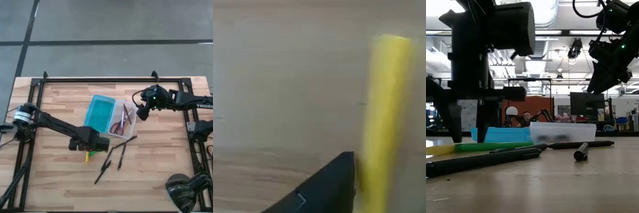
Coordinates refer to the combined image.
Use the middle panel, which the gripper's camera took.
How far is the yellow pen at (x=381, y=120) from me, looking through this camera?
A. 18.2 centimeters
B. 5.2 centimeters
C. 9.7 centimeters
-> C
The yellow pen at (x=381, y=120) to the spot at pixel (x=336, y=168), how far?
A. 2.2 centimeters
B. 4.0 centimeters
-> A
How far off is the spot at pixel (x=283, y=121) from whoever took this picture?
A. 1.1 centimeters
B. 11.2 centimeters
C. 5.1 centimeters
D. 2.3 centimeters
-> B
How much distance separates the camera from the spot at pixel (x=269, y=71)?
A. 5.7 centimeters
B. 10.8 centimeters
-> B
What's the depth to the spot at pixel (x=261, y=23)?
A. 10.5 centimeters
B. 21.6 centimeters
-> A
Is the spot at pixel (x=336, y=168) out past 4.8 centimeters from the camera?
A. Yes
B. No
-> A
